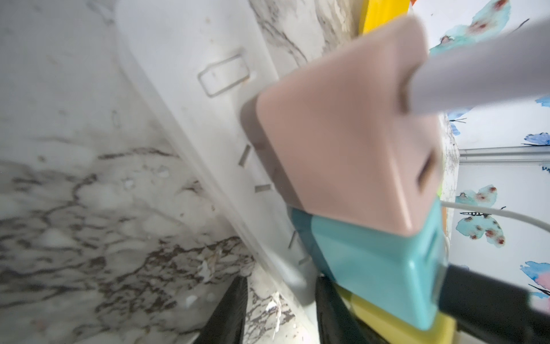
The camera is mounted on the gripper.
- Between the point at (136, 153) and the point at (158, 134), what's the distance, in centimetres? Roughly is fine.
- 1 cm
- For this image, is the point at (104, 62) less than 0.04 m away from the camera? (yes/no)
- no
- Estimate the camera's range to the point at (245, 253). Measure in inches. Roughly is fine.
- 4 in
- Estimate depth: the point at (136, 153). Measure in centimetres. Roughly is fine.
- 7 cm
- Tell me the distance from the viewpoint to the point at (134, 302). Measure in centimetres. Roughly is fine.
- 7 cm
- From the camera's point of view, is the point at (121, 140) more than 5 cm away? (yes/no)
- yes
